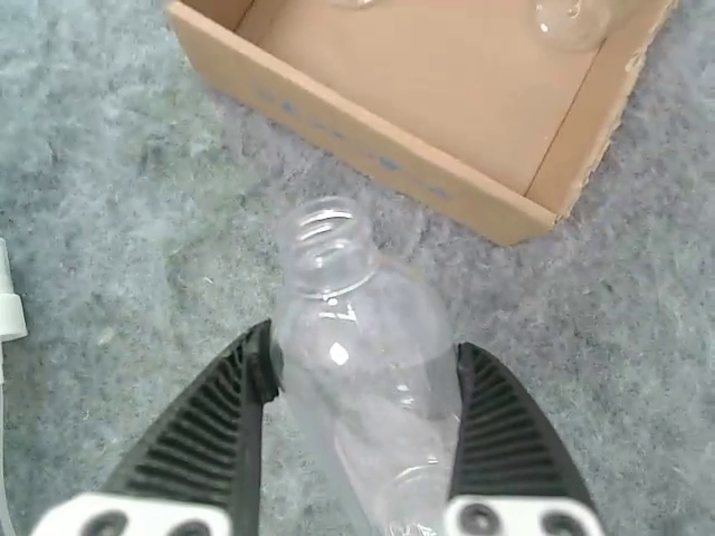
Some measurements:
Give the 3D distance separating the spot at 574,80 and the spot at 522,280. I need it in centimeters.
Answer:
10.2
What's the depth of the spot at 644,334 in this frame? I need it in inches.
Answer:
9.0
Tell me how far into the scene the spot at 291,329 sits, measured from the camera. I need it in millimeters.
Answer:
126
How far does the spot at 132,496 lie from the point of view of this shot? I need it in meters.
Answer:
0.078
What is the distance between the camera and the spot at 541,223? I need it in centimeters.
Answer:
17.7
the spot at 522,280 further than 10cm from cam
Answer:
yes
